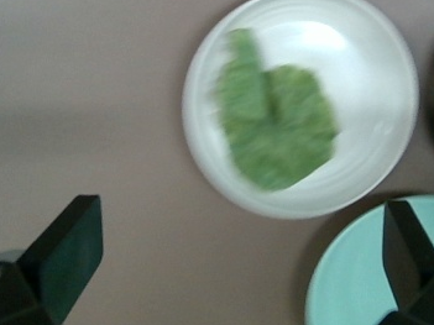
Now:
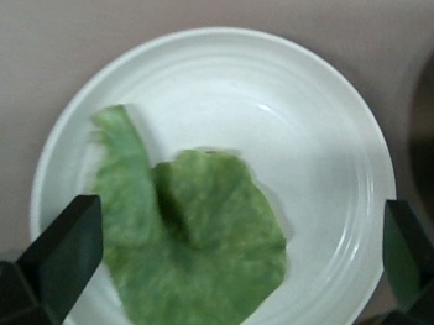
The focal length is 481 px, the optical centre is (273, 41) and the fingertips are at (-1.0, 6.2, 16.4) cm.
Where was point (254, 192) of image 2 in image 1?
[322, 99]
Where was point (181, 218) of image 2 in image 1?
[275, 107]
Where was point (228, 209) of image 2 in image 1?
[304, 106]
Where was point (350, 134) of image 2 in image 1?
[389, 71]
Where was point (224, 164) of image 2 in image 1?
[306, 78]
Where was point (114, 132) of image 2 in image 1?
[240, 46]
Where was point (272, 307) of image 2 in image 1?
[323, 172]
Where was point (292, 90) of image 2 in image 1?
[356, 37]
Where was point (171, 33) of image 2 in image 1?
out of view
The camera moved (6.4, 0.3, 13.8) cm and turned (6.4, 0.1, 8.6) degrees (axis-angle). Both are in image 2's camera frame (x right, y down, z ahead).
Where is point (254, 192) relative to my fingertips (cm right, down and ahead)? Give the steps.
Match in image 1: (322, 99)
Lens distortion: small
Corrected for the turn = (322, 99) rotated by (-6.4, -0.1, -8.6) degrees = (334, 146)
Shift in x = 334 − 254 = 80 px
Pixels from centre = 334 − 273 = 61 px
Depth = (focal length × move right − pixels from centre × move ahead) / shift = (481 × 6.4 − 61 × 13.8) / 80 = (3078.4 − 841.8) / 80 = 2236.6 / 80 = 28.0 cm
Right of the camera = (x − centre x) × depth / focal length = (254 − 273) × 28.0 / 481 = -1.1 cm
Down from the camera = (y − centre y) × depth / focal length = (192 − 41) × 28.0 / 481 = 8.8 cm
Offset = (right, down, depth) − fingertips = (-1.1, 8.8, 28.0) − (-1.0, 6.2, 16.4) = (-0.1, 2.6, 11.6) cm
Between the fingers? no
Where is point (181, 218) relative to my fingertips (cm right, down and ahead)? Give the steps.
Match in image 1: (275, 107)
Lens distortion: small
Corrected for the turn = (275, 107) rotated by (-6.4, -0.1, -8.6) degrees = (288, 162)
Shift in x = 288 − 181 = 107 px
Pixels from centre = 288 − 273 = 15 px
Depth = (focal length × move right − pixels from centre × move ahead) / shift = (481 × 6.4 − 15 × 13.8) / 107 = (3078.4 − 207) / 107 = 2871.4 / 107 = 26.8 cm
Right of the camera ≈ -5.2 cm
Down from the camera ≈ 10.0 cm
Offset = (right, down, depth) − fingertips = (-5.2, 10.0, 26.8) − (-1.0, 6.2, 16.4) = (-4.2, 3.8, 10.4) cm
Between the fingers? no
